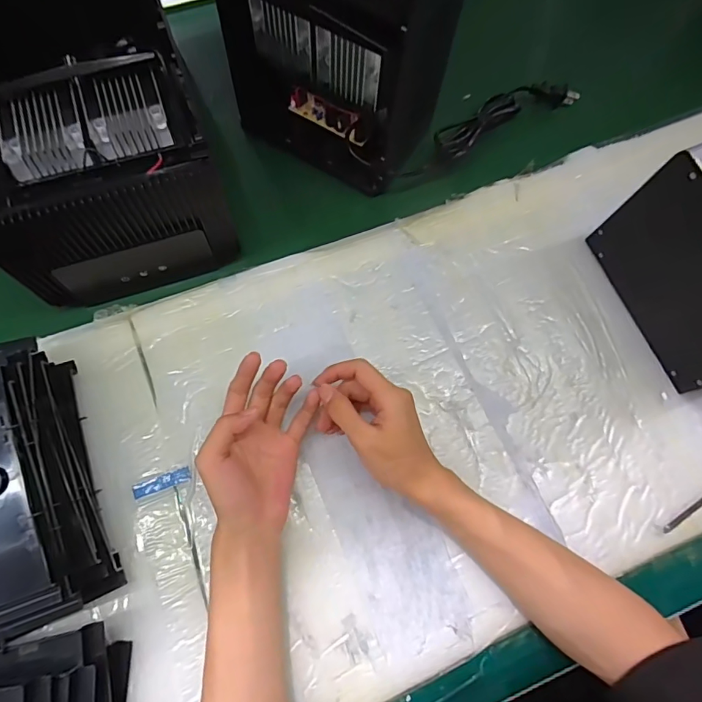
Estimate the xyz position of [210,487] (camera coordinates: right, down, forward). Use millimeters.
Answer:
(-106, 102, 342)

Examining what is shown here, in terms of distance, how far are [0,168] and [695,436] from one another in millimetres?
668

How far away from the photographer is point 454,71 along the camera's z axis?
1.569 m

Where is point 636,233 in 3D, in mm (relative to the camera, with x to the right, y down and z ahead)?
(263, -108, 438)

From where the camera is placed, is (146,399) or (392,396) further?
(146,399)

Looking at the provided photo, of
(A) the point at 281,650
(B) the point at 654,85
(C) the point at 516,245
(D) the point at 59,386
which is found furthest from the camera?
(B) the point at 654,85

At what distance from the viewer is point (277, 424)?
40.0cm

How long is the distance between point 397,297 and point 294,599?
11.42 inches

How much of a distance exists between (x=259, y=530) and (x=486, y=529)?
0.176 metres

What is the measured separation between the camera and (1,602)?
0.308 metres

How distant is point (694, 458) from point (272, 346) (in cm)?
41.2

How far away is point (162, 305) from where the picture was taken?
45.0 cm

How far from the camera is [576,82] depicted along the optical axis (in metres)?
1.367

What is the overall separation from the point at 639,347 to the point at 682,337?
4.2 cm

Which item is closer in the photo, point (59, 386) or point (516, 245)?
point (59, 386)

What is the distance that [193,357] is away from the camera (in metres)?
0.436

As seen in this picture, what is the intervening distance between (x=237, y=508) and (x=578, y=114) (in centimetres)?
153.4

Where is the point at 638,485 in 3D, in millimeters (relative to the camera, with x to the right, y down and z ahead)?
(259, 122, 424)

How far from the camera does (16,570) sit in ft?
1.017

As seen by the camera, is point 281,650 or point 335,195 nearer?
point 281,650

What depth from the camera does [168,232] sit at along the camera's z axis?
1.459ft

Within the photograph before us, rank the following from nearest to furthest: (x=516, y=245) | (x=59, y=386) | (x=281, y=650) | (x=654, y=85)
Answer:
(x=281, y=650), (x=59, y=386), (x=516, y=245), (x=654, y=85)

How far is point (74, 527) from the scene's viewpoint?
0.340 m
